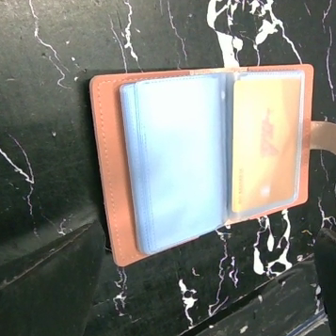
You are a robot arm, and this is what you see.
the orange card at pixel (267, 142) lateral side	Right
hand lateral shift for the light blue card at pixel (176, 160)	0.019 m to the left
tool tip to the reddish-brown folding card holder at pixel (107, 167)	0.075 m
